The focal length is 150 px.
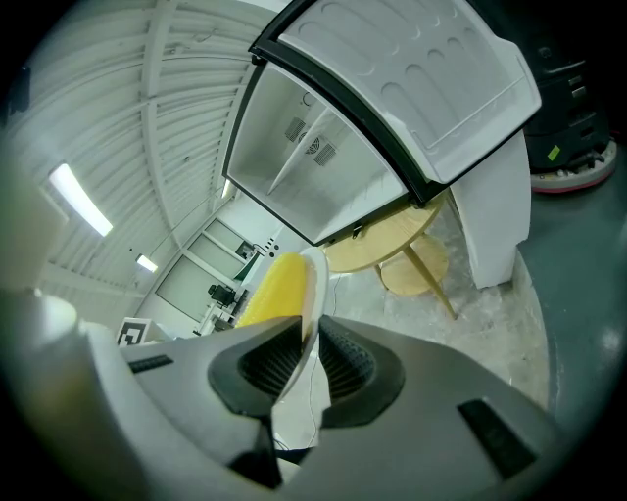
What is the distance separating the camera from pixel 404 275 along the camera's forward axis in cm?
69.8

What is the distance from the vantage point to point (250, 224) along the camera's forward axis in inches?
203.47

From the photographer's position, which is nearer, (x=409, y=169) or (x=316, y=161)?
(x=409, y=169)

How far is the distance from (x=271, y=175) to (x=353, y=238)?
411 millimetres

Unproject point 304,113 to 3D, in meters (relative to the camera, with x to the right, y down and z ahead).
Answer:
(-0.029, -0.453, 0.402)

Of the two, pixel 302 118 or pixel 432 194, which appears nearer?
pixel 432 194

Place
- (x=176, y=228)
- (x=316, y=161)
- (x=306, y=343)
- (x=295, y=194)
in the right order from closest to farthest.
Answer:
(x=306, y=343), (x=316, y=161), (x=295, y=194), (x=176, y=228)

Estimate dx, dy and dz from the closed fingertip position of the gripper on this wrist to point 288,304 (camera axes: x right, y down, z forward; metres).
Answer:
(-0.013, -0.005, 0.012)

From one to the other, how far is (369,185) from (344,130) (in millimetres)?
205

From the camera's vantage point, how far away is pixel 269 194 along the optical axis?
0.529 meters

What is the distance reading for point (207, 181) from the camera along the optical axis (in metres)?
3.304

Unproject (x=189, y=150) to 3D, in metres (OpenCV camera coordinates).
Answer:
(-2.278, -1.800, 1.966)

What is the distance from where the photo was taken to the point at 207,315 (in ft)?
12.366

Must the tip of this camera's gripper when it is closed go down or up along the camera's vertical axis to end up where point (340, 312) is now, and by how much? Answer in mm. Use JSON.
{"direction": "down", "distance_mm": 531}

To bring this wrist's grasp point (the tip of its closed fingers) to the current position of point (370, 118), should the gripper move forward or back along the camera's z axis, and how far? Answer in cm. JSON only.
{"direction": "forward", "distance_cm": 8.4}

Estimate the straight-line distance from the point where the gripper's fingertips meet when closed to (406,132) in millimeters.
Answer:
273

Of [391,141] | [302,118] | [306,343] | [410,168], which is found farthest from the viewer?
[302,118]

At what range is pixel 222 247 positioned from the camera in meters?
4.856

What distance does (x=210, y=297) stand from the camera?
417.1 centimetres

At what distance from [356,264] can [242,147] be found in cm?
49.6

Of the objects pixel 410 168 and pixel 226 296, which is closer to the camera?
pixel 410 168

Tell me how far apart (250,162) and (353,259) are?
1.698 feet

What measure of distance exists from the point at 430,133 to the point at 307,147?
40.4 cm

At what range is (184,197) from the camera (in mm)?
2791

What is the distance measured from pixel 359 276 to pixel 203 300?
5031 mm

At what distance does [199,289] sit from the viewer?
4.075 meters

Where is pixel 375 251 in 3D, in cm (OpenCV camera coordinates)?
(15.8, 1.2, 35.4)
